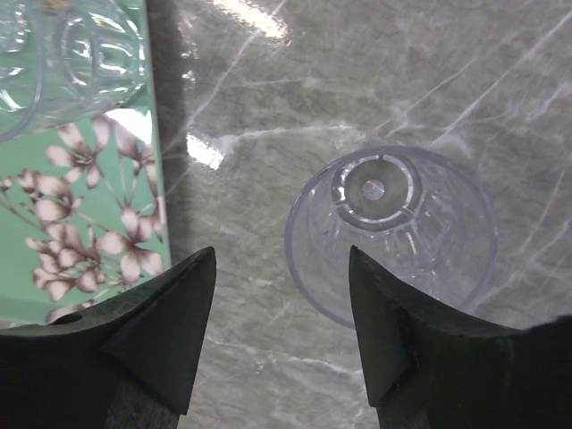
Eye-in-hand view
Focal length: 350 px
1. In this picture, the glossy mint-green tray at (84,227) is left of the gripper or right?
Easy: left.
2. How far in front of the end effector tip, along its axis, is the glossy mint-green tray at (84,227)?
The glossy mint-green tray at (84,227) is 7.9 cm ahead.
